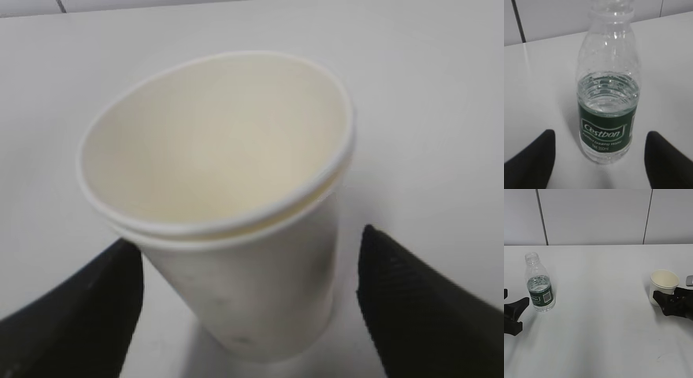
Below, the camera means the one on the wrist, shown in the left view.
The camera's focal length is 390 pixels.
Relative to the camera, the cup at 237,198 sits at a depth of 0.14 metres.
